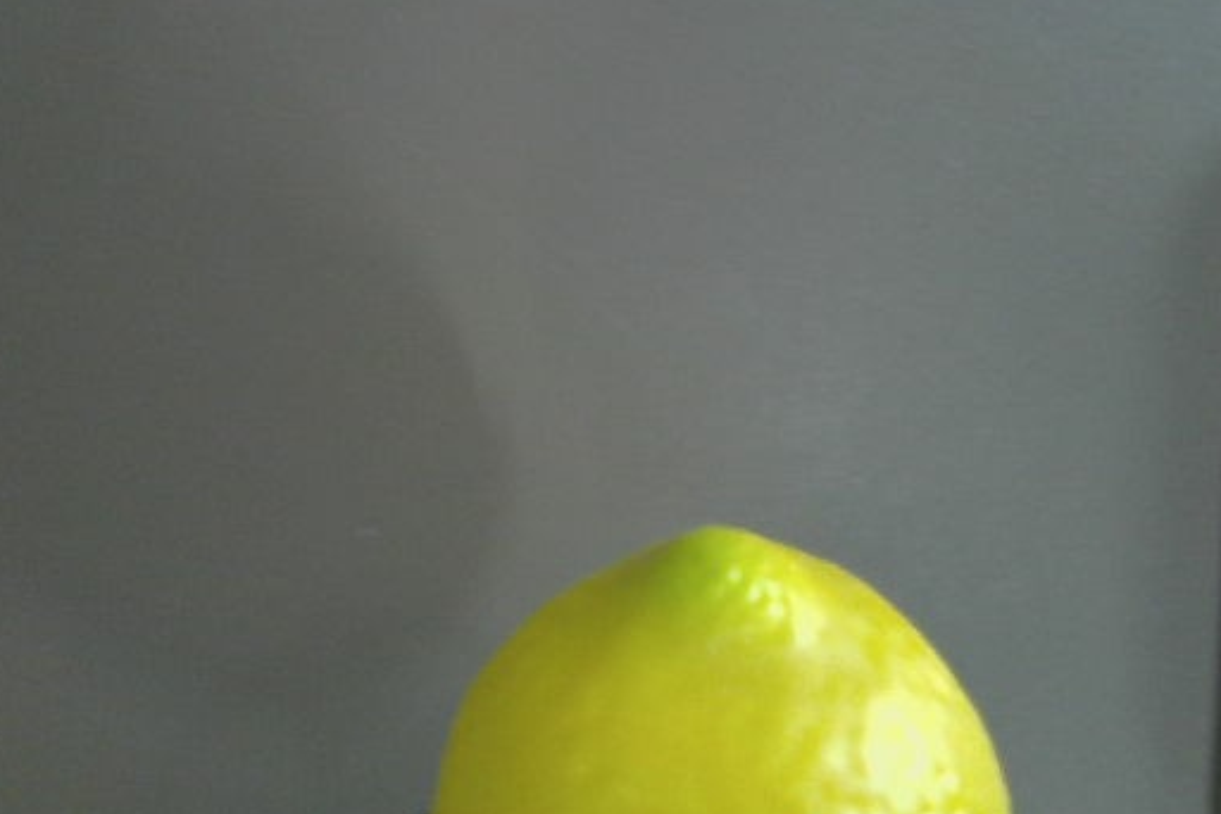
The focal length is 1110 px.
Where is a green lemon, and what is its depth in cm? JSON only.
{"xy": [722, 681], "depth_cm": 11.6}
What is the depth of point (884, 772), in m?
0.113
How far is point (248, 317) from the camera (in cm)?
17.4
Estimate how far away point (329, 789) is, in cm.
19.1
